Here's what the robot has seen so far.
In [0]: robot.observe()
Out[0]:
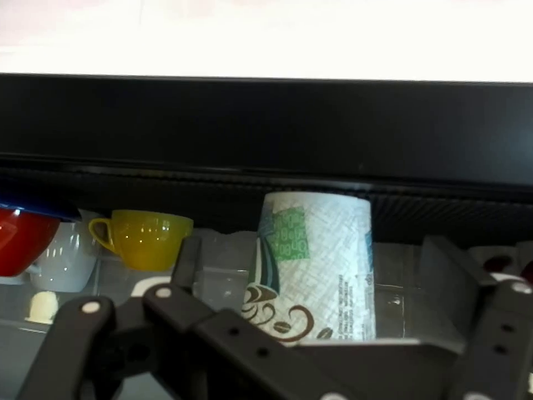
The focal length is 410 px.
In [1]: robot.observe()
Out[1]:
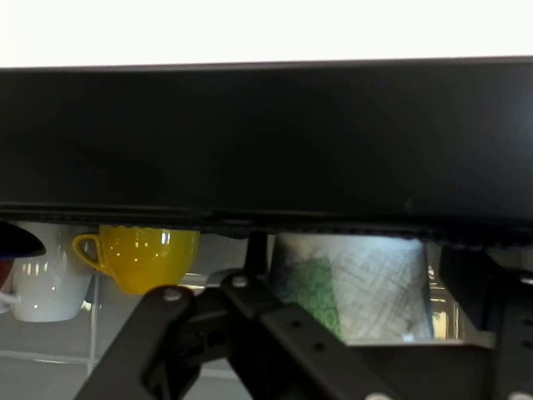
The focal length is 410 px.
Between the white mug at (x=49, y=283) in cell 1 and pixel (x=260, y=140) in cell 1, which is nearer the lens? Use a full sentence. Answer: When pixel (x=260, y=140) in cell 1 and the white mug at (x=49, y=283) in cell 1 are compared by distance to the camera, the closer is pixel (x=260, y=140) in cell 1.
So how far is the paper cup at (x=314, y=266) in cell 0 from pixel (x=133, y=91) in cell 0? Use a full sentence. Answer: The distance separating the paper cup at (x=314, y=266) in cell 0 and pixel (x=133, y=91) in cell 0 is roughly 5.2 in.
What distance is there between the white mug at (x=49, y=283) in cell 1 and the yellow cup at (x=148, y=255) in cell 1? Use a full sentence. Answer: The actual distance between the white mug at (x=49, y=283) in cell 1 and the yellow cup at (x=148, y=255) in cell 1 is close to 4.7 in.
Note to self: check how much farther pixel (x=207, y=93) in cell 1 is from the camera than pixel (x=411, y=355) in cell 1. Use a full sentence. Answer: Behind pixel (x=411, y=355) in cell 1, at a greater camera distance, sits pixel (x=207, y=93) in cell 1, by 1.6 in.
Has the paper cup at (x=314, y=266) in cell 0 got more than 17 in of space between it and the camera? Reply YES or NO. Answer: NO
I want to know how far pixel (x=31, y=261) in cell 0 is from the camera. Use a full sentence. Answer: The z-distance from the camera to pixel (x=31, y=261) in cell 0 is 12.6 in.
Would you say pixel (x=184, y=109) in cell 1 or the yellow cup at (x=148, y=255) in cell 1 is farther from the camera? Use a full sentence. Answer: Looking at pixel (x=184, y=109) in cell 1 and the yellow cup at (x=148, y=255) in cell 1, the one further back is the yellow cup at (x=148, y=255) in cell 1.
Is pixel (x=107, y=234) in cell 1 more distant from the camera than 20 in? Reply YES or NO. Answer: NO
